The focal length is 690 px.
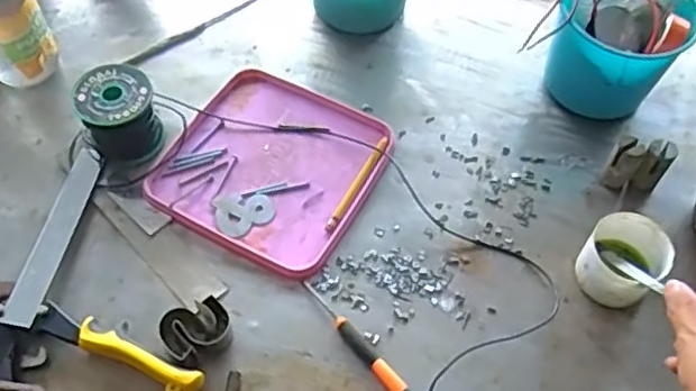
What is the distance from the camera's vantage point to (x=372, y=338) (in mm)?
562

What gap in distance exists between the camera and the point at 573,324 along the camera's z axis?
22.97 inches

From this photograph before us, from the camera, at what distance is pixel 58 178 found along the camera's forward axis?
0.639 meters

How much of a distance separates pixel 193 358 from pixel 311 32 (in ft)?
1.274

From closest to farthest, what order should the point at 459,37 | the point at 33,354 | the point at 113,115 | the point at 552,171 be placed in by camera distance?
1. the point at 33,354
2. the point at 113,115
3. the point at 552,171
4. the point at 459,37

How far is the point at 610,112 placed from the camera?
0.673 m

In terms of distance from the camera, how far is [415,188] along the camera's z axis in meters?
0.643

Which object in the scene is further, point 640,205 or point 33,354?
point 640,205

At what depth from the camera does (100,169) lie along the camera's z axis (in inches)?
25.29

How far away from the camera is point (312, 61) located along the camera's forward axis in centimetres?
73.5

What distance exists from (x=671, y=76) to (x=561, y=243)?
0.847ft

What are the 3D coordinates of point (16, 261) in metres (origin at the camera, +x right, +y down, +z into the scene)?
(-0.281, 0.056, 0.582)

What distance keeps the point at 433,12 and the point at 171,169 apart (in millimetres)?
351

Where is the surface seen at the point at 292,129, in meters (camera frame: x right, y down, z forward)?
(-0.055, -0.065, 0.678)

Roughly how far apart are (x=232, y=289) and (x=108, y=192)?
0.504 ft

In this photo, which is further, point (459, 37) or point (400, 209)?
point (459, 37)

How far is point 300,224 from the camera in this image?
62.0 cm

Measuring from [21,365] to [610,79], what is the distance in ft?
1.836

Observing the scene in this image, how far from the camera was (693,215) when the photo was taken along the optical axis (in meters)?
0.634

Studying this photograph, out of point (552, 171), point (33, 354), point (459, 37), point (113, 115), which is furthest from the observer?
point (459, 37)

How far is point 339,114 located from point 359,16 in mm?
118

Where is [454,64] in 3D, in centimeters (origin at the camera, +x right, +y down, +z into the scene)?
(11.4, -14.1, 73.8)

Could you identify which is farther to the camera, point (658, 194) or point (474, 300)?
point (658, 194)
